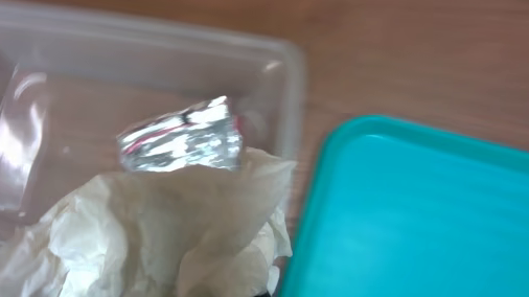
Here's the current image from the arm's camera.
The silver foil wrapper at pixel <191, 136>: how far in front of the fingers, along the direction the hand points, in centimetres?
19.5 centimetres
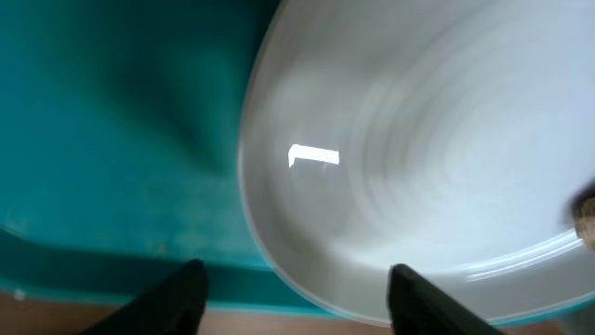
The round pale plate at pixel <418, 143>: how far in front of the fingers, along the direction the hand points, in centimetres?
2.7 centimetres
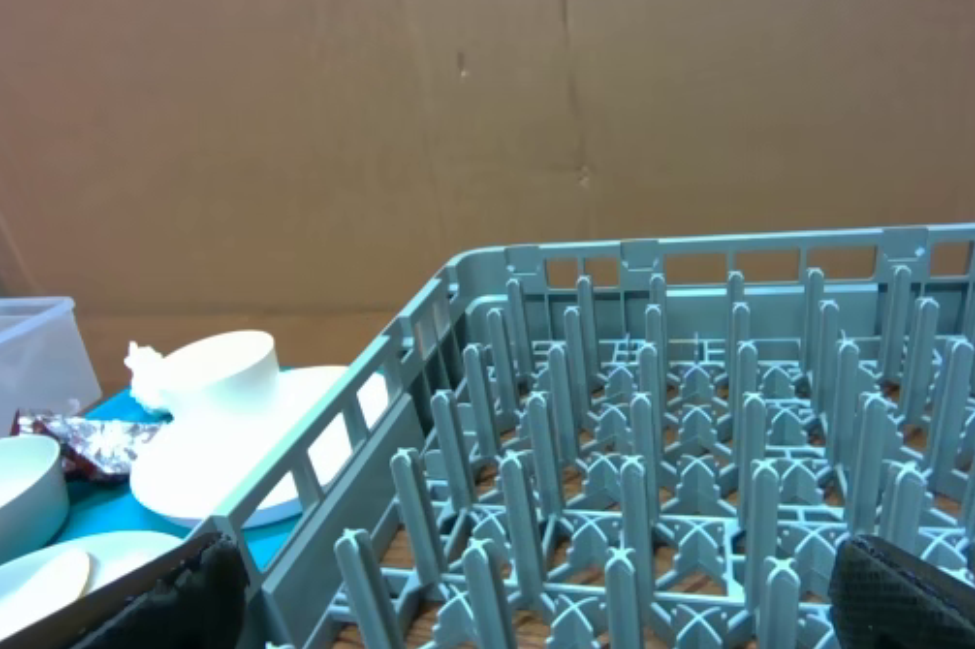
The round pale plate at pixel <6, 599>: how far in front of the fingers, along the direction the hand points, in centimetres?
17.9 centimetres
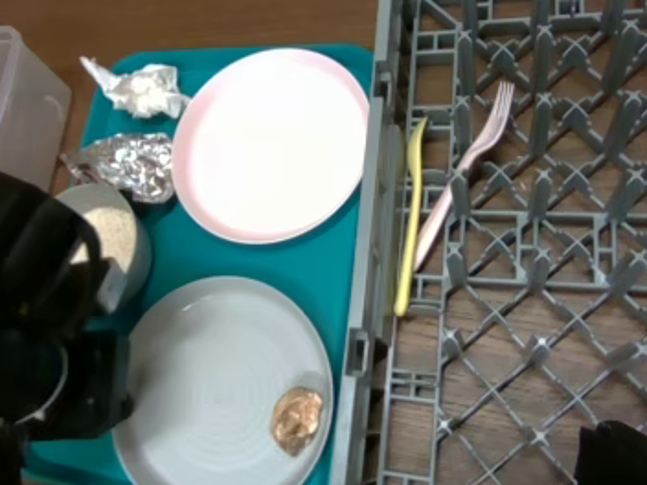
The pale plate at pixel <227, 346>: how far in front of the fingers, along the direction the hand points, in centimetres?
33.6 centimetres
